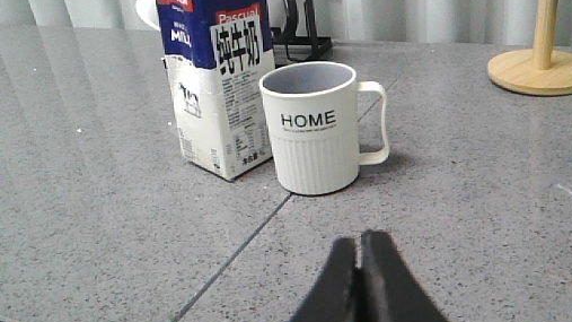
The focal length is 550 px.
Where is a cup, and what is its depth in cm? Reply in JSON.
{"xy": [309, 96], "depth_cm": 43.6}
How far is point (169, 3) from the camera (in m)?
0.47
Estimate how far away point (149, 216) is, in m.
0.47
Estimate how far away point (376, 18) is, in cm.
87.6
